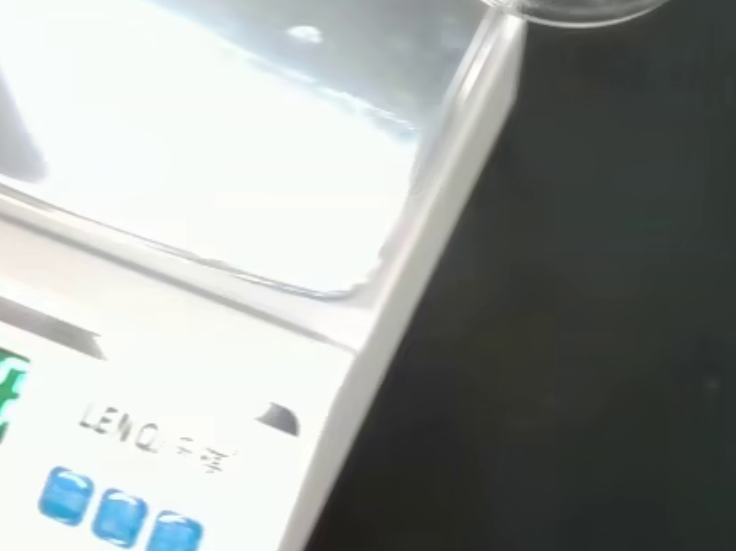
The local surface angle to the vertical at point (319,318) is 80 degrees.
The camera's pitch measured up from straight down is 30 degrees.
